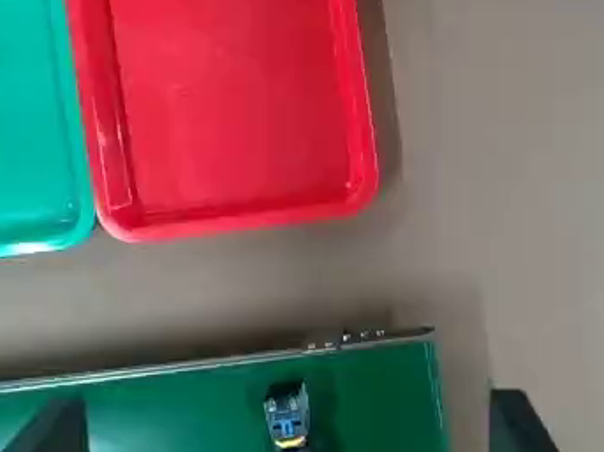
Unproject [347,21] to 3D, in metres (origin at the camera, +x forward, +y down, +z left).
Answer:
(0.584, -0.180, -0.040)

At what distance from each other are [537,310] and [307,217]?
0.752 ft

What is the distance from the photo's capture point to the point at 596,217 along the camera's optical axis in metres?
0.609

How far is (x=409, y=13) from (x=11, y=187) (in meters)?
0.419

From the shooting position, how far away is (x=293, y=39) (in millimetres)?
619

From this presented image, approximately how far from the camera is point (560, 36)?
591 mm

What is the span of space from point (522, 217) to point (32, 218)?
1.536 feet

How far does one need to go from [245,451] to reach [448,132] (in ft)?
1.092

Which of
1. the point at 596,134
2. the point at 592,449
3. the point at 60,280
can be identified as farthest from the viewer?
the point at 60,280

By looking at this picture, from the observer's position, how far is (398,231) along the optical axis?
0.635 m

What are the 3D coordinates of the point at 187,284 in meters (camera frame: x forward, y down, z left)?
(0.670, 0.054, 0.109)

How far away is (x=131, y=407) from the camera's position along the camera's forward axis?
24.42 inches

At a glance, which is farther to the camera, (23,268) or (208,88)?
(23,268)

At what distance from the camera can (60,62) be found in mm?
627

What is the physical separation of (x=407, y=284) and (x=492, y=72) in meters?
0.210

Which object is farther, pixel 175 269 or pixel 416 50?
pixel 175 269

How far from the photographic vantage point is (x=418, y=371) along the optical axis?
581 mm

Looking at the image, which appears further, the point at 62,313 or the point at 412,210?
the point at 62,313

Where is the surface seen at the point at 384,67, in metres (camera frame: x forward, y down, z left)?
(0.615, -0.146, -0.076)

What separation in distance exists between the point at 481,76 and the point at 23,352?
1.705ft

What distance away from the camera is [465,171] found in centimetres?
61.9

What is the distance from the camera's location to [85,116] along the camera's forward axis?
0.627m

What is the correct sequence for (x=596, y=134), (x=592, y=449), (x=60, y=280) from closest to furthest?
(x=596, y=134)
(x=592, y=449)
(x=60, y=280)
